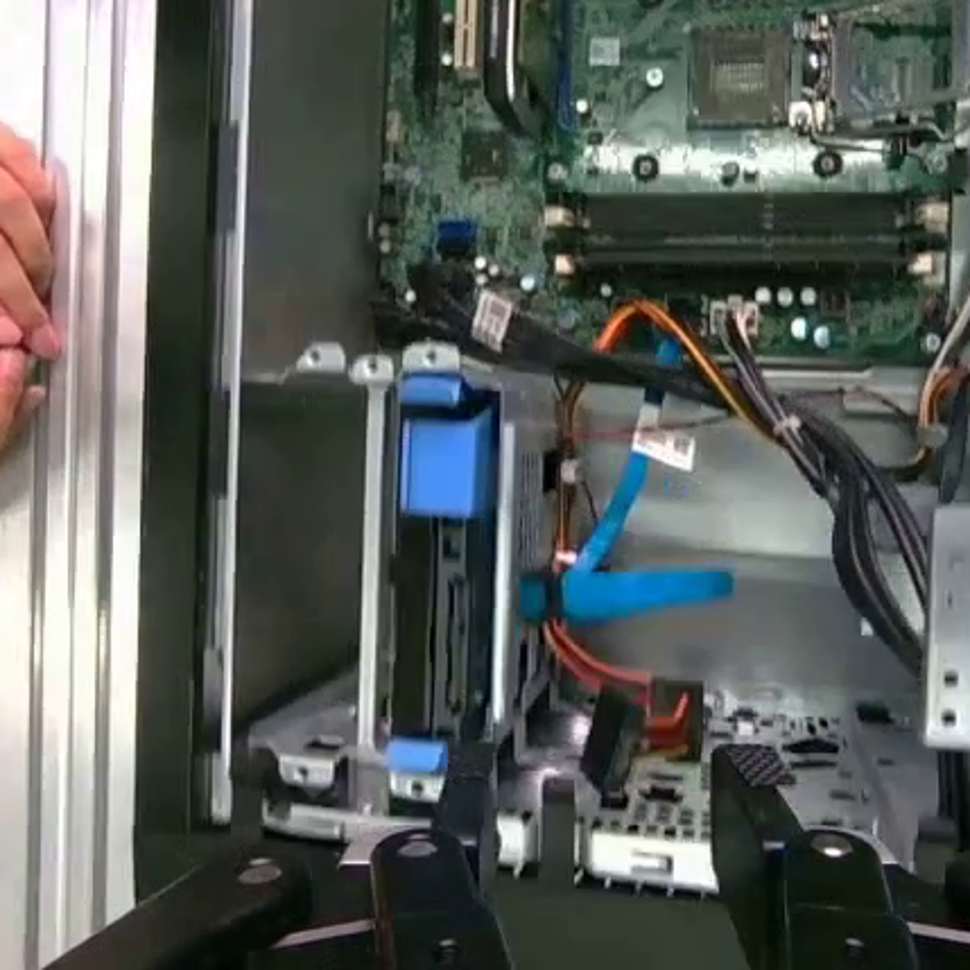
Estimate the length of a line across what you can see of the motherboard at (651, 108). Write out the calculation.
True span ≈ 24.4 cm
Opposite edges: (389, 91), (953, 128)
Span in the image = sqrt((953 - 389)^2 + (128 - 91)^2) = 565 px
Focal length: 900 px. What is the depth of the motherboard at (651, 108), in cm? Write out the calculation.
Depth = focal length * true span / span in the image = 900 * 24.4 / 565 = 38.9 cm
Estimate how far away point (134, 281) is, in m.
0.46
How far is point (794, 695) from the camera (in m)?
0.39
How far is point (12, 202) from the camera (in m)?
0.45
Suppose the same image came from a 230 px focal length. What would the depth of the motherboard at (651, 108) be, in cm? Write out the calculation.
Depth = focal length * true span / span in the image = 230 * 24.4 / 565 = 9.9 cm
